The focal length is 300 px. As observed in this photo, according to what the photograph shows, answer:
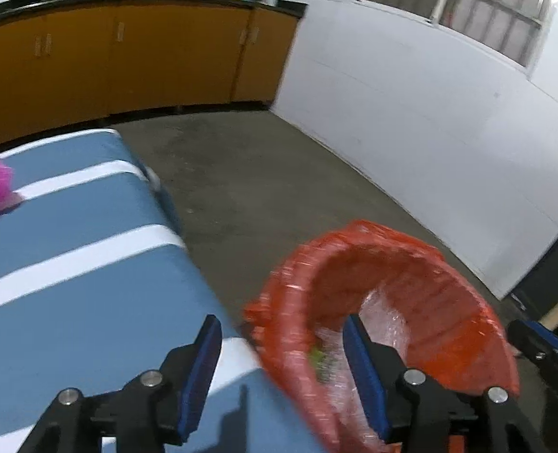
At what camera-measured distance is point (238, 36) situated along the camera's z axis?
1.519 metres

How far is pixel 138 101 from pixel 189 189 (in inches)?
30.31

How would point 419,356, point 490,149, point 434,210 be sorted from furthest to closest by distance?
1. point 434,210
2. point 490,149
3. point 419,356

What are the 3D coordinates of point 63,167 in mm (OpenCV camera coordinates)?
(-268, -80, 292)

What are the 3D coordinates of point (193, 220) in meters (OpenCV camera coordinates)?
(-0.308, -0.024, 1.035)

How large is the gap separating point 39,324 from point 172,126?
5.229ft

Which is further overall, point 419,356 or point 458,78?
point 458,78

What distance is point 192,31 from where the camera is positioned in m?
1.332

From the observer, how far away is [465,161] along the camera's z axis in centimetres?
116.8

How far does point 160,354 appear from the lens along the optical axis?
6.71 inches

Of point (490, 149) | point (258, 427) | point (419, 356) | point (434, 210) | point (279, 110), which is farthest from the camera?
point (279, 110)

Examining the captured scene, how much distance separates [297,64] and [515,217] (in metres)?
1.613

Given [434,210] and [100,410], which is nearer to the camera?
[100,410]

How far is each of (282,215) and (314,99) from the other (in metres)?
1.009

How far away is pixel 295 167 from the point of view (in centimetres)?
152.0

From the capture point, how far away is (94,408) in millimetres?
59

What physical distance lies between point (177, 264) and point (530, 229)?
142.1cm

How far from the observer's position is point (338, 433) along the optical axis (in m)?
0.149

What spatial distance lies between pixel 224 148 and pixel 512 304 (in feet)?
5.716

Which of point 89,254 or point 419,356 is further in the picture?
point 419,356

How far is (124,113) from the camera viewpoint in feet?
4.901

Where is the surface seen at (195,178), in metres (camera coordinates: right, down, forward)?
(-0.356, -0.210, 1.227)

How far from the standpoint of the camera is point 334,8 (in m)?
1.447
